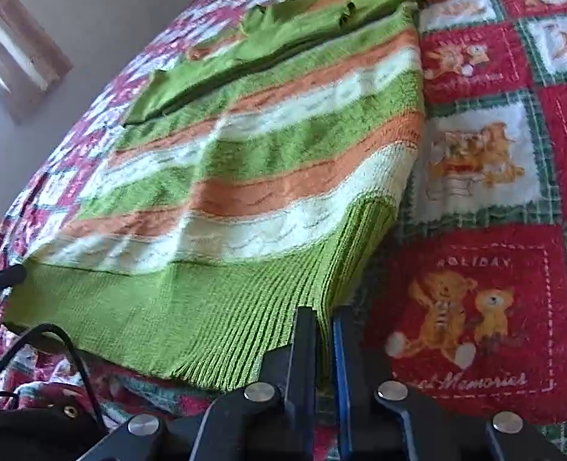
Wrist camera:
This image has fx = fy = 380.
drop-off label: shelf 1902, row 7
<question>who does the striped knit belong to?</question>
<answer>can't tell from the photo</answer>
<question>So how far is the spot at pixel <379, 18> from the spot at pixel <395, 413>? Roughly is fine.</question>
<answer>14 in</answer>
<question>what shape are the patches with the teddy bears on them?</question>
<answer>they're roughly square.</answer>
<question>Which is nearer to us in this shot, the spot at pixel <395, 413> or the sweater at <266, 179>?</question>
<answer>the spot at pixel <395, 413></answer>
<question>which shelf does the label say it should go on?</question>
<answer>shelf 1902</answer>
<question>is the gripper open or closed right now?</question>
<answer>closed, or very nearly</answer>
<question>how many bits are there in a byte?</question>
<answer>eight</answer>
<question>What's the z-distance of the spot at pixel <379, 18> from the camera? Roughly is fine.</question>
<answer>13 in</answer>
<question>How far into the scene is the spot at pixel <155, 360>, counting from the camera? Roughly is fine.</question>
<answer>8 in</answer>
